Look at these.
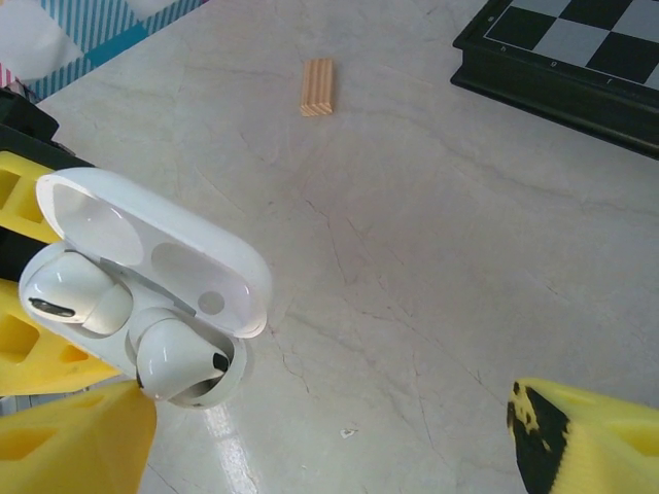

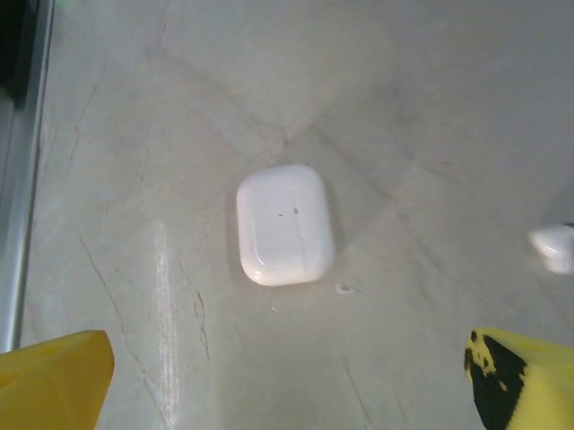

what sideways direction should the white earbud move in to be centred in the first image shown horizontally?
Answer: right
